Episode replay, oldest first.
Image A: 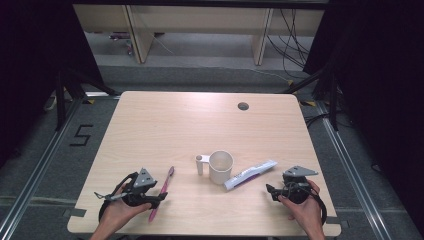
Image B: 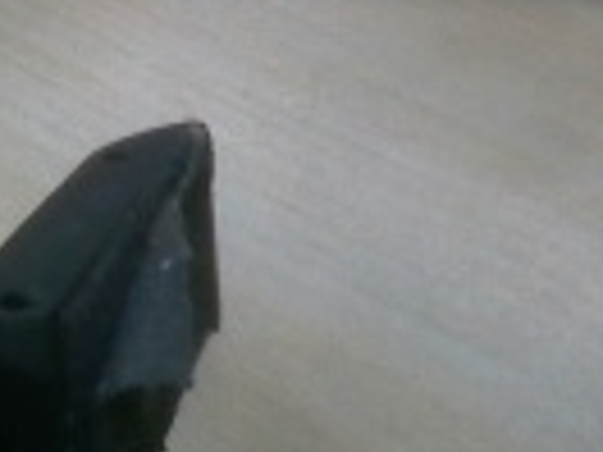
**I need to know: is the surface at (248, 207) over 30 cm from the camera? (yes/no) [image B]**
no

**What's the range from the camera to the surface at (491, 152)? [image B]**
It's 13.0 cm away.

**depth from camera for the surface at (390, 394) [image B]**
The surface at (390, 394) sits about 12.2 cm away.

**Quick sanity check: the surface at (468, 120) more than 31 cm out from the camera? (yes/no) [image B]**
no

